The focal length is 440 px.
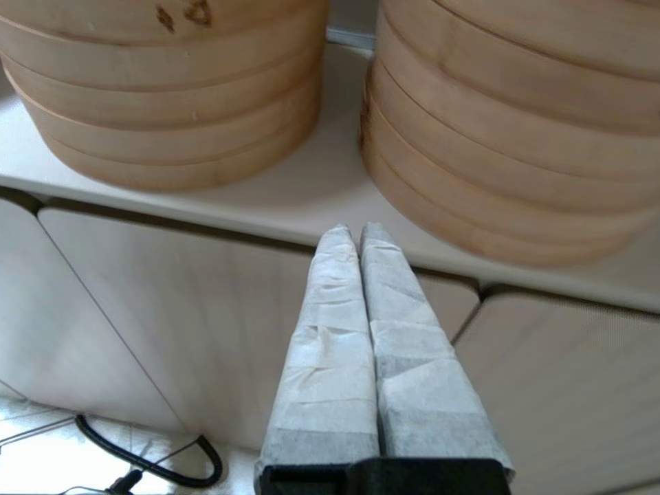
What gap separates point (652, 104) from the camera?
0.206 m

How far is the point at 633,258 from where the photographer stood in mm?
322

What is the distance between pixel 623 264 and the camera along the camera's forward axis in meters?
0.318

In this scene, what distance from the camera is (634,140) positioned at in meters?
0.222

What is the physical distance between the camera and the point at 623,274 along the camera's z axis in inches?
12.36
